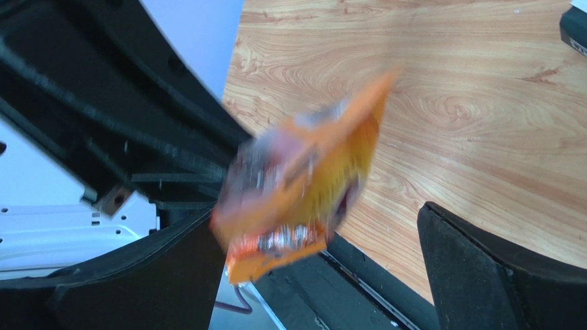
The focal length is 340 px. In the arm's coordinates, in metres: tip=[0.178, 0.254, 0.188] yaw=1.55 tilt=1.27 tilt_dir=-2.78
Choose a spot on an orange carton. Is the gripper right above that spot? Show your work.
Orange carton: at (299, 168)
Spot straight below the gripper: (503, 223)
Error right in the picture ≈ 0.024 m (measured in the arm's xy plane; from this camera angle, the point appears left of the landing spot)
Error up in the picture ≈ 0.010 m
Picture right, in the arm's axes = (cos(yaw), sin(yaw)) = (cos(1.55), sin(1.55)) = (0.021, 1.000)
Picture up, in the arm's axes = (-sin(yaw), cos(yaw)) = (-1.000, 0.021)
Move = error right × picture right + error up × picture up = 0.024 × (0.021, 1.000) + 0.010 × (-1.000, 0.021) = (-0.009, 0.024) m
New position = tip + move = (0.178, 0.254) + (-0.009, 0.024) = (0.169, 0.278) m
Distance to move = √((-0.009)² + 0.024²) = 0.026 m
Lined up (within 0.02 m)? 0.026 ≥ 0.02, so no
